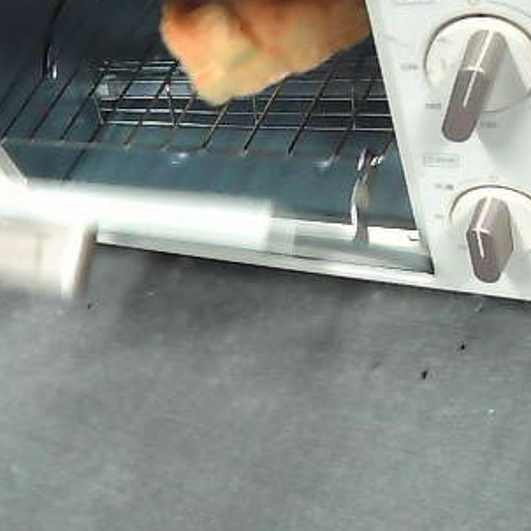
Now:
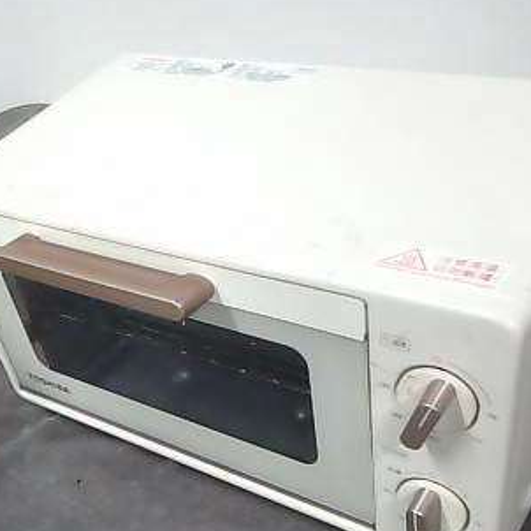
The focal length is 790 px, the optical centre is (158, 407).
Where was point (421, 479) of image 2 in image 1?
[479, 187]
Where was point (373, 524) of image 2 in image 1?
[430, 268]
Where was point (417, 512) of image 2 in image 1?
[480, 229]
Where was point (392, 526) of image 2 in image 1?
[453, 261]
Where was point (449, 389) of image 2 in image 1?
[497, 40]
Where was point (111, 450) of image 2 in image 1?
[118, 264]
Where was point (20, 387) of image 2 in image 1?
hidden
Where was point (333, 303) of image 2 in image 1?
out of view
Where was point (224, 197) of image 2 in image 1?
out of view
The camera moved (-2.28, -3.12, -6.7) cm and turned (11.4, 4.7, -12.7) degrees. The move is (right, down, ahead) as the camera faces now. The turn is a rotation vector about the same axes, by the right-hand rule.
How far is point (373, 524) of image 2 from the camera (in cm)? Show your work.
Match in image 1: (430, 268)
Lens distortion: small
With the camera's turn undone = (430, 268) rotated by (-11.4, -4.7, 12.7) degrees = (364, 481)
Parallax in y = 481 - 524 = -43 px
Pixels from centre = 481 - 407 = 74 px
Depth = (focal length · move down - pixels from centre · move ahead) / parallax = (790 · (-3.12) - 74 · (-6.7)) / (-43) = (-2464.8 - (-495.8)) / (-43) = -1969 / (-43) = 45.8 cm
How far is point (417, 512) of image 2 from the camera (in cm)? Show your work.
Match in image 1: (480, 229)
Lens distortion: small
With the camera's turn undone = (480, 229) rotated by (-11.4, -4.7, 12.7) degrees = (415, 455)
Parallax in y = 455 - 512 = -57 px
Pixels from centre = 455 - 407 = 48 px
Depth = (focal length · move down - pixels from centre · move ahead) / parallax = (790 · (-3.12) - 48 · (-6.7)) / (-57) = (-2464.8 - (-321.6)) / (-57) = -2143.2 / (-57) = 37.6 cm
